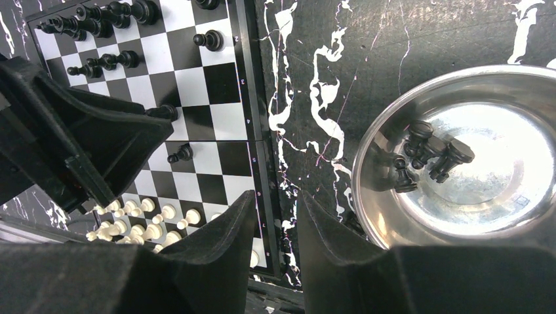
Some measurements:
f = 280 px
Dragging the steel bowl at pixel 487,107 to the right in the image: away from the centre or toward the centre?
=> Away from the centre.
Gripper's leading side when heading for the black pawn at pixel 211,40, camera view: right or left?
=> Left.
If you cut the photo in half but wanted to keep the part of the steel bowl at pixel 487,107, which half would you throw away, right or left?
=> Left.
